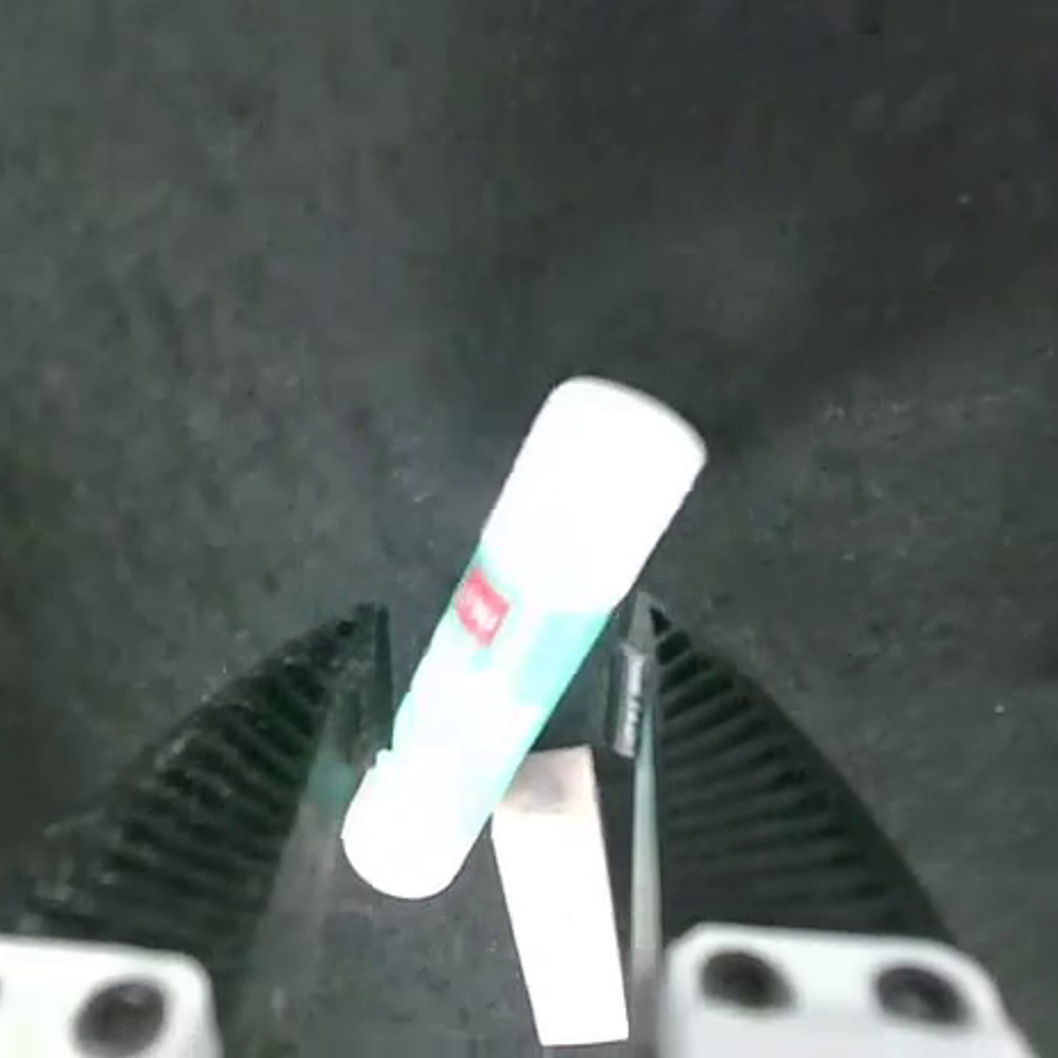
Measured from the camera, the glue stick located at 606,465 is 12 cm away.
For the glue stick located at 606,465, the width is 2 cm.
